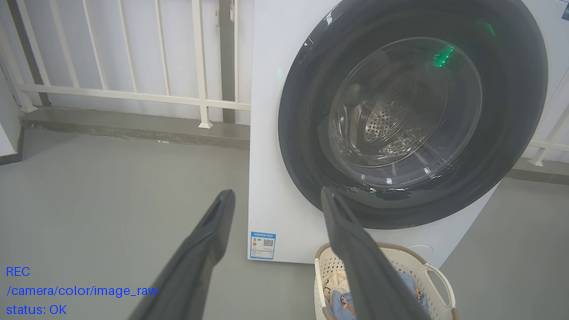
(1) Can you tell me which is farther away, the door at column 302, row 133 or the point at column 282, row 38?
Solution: door at column 302, row 133
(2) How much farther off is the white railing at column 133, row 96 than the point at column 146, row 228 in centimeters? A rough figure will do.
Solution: 46
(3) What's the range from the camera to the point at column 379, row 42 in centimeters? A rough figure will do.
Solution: 36
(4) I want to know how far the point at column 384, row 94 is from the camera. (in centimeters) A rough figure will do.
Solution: 44
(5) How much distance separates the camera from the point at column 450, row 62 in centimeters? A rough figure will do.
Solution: 38
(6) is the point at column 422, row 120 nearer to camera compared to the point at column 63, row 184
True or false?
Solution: True
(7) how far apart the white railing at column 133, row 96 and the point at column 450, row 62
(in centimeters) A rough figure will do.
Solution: 135
